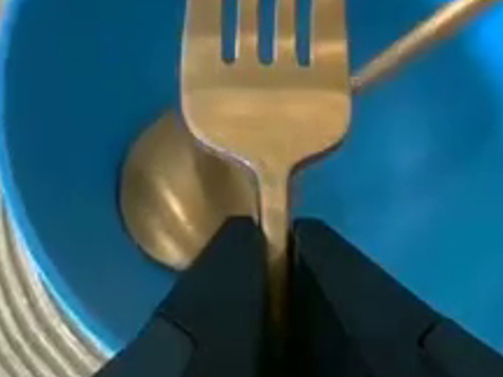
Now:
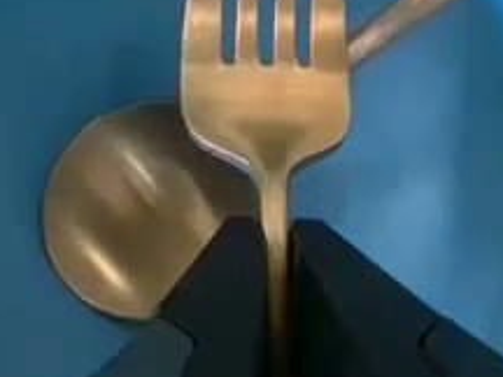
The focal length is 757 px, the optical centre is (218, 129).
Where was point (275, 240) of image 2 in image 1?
on the gripper
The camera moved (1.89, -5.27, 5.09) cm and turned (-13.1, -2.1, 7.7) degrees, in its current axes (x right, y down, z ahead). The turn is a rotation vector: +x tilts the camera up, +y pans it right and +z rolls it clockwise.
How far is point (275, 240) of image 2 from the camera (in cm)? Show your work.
Match in image 1: it moves with the camera, so can't triangulate
Depth by eye ≈ 9.8 cm
